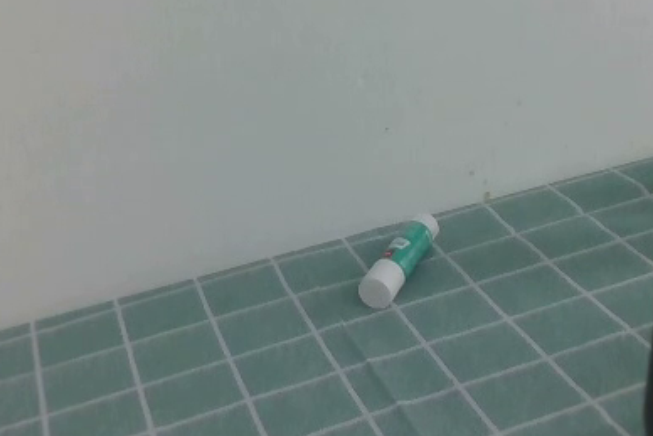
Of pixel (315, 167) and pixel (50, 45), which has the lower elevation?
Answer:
Pixel (315, 167).
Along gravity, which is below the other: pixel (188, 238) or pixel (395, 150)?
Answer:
Pixel (188, 238).
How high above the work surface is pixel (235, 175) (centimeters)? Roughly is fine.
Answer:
About 6cm.
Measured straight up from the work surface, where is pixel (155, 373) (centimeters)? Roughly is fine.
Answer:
About 0cm.
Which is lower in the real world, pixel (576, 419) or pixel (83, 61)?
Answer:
Pixel (576, 419).
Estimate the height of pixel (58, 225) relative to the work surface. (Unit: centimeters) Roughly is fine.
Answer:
About 6cm.
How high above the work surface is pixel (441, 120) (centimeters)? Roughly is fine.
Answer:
About 6cm.
